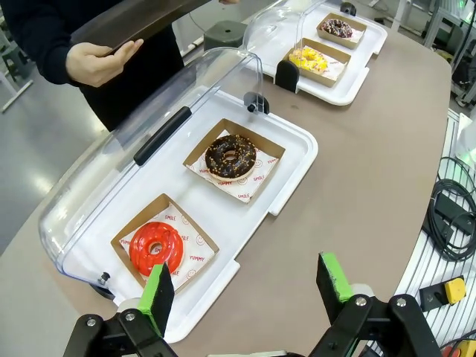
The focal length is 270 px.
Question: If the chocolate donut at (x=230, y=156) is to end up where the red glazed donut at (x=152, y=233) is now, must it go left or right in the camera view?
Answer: left

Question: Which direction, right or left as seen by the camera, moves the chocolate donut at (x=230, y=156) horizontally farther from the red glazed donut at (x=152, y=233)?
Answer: right

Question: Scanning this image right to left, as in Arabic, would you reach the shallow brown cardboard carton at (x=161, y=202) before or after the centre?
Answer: after

